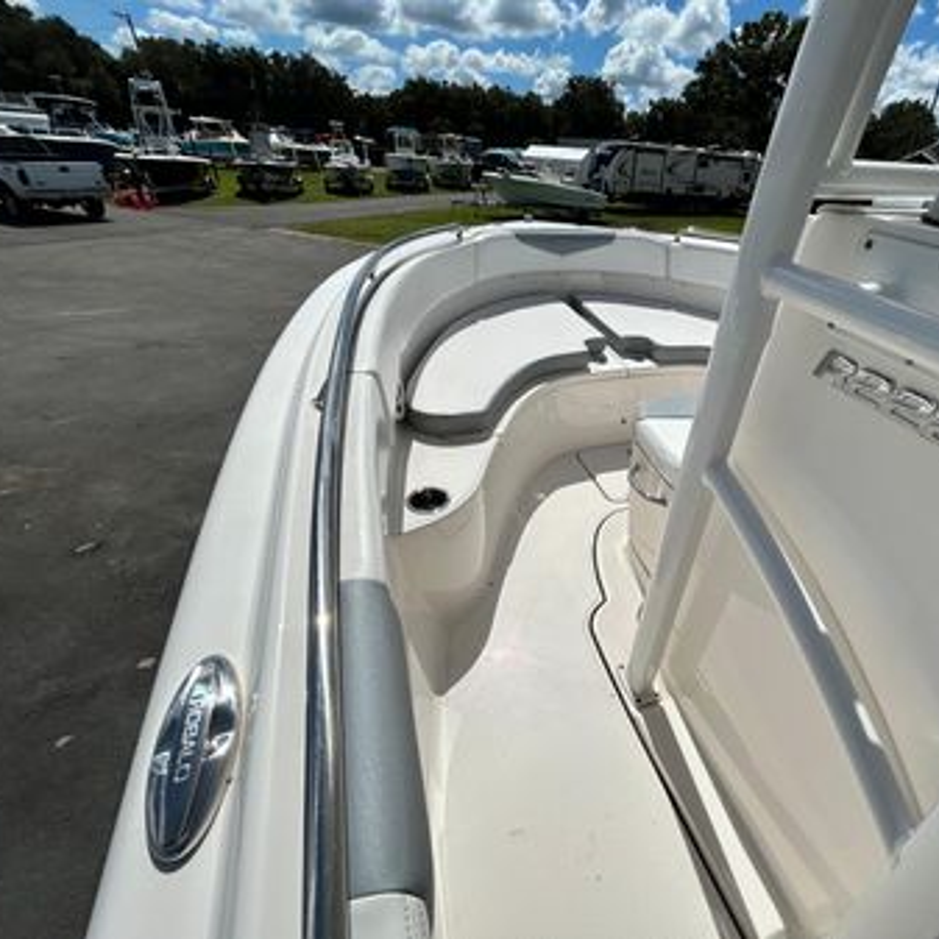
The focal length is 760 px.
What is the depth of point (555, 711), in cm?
156.3
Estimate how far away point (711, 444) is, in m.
1.305
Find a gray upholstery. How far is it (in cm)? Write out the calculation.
Position in the image: (380, 750)
Opposite edges: (366, 580), (394, 893)
Size in pixels = √((394 - 366)² + (893 - 580)²) = 314 px
Actual size ≈ 45.0 cm
Depth = focal length · actual size / size in pixels = 760 · 45.0 / 314 = 108.9 cm
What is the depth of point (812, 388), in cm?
125.4
